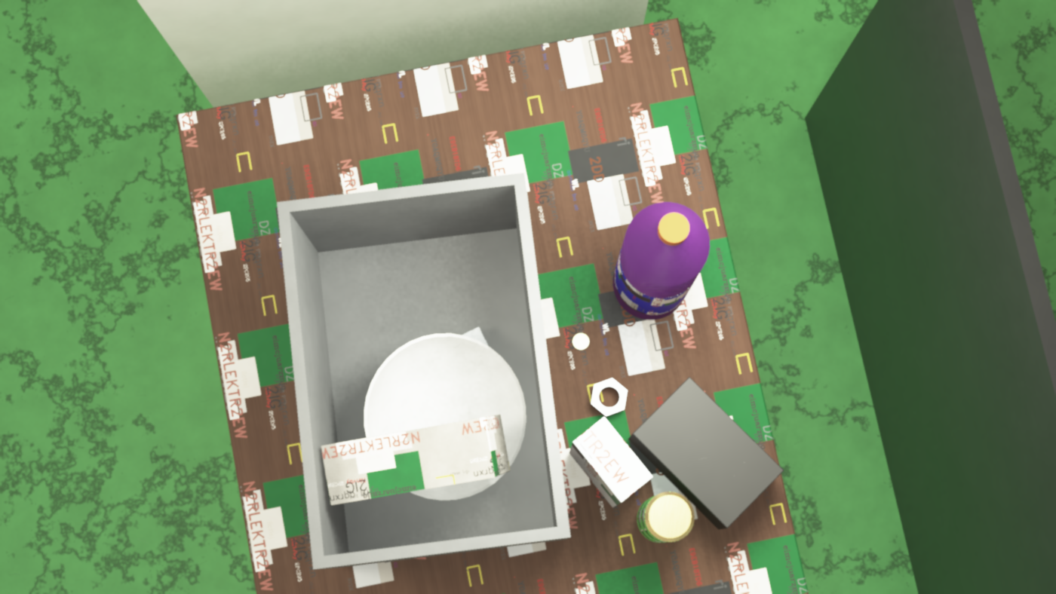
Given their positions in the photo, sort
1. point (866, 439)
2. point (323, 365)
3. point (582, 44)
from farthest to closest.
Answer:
point (866, 439)
point (582, 44)
point (323, 365)

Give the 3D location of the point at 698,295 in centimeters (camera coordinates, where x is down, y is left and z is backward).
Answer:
(-0.2, -20.0, -180.3)

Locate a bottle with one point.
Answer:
[660, 260]

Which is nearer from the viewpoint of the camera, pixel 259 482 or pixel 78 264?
pixel 259 482

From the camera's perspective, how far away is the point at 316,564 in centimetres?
153.6

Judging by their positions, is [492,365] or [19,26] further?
[19,26]

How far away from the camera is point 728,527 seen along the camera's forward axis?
1.675m

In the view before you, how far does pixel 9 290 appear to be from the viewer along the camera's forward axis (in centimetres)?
247.5

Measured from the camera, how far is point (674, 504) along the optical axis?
1630 mm

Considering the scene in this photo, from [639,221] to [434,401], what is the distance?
34.6 centimetres

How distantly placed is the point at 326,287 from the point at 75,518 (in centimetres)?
85.5

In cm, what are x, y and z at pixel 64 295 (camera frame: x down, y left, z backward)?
(-0.2, 74.8, -247.3)

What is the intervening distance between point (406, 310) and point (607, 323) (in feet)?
0.774

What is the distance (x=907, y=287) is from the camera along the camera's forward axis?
211.0cm

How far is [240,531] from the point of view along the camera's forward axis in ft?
7.907

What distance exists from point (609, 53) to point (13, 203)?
114.6cm

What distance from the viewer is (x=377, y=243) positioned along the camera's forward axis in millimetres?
1803

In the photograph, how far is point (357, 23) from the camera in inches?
79.17
